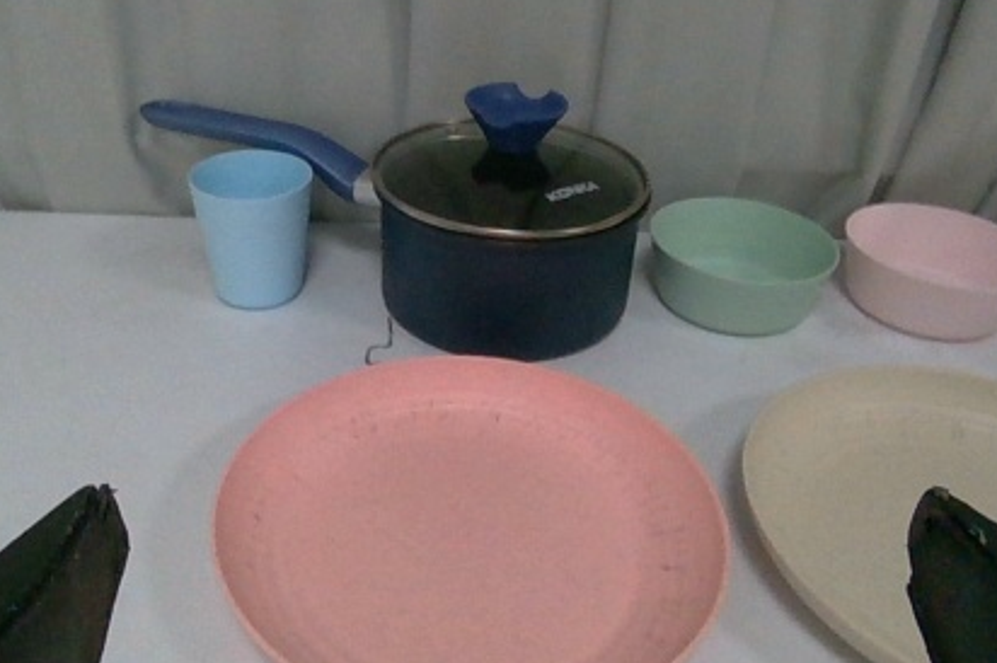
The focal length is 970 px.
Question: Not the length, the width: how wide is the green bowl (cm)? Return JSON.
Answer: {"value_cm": 11.3}

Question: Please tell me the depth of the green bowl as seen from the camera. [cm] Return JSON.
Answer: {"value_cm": 57.9}

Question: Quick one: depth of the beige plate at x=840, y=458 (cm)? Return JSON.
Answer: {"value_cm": 49.7}

